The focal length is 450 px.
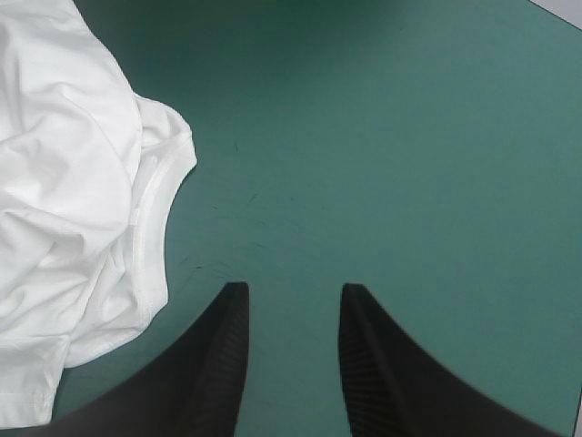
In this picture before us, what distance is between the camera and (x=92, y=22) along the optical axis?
1.418 ft

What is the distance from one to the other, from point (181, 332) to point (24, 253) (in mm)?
133

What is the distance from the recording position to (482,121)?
1.628 ft

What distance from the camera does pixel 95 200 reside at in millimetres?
345

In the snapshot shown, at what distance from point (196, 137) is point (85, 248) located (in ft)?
0.480

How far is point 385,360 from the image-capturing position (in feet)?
0.269

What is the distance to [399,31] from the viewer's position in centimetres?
50.8

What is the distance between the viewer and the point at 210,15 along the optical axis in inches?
18.20

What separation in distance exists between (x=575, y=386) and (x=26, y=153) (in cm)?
52.3

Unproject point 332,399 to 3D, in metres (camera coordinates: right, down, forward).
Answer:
(0.036, 0.171, 0.383)

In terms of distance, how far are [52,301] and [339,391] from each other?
0.241 meters

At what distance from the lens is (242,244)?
1.325ft

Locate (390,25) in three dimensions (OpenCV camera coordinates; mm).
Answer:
(113, -192, 508)

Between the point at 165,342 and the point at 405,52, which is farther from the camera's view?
the point at 405,52

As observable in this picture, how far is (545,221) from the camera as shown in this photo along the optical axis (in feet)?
1.558

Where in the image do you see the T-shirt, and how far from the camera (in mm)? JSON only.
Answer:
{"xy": [73, 182], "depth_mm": 344}
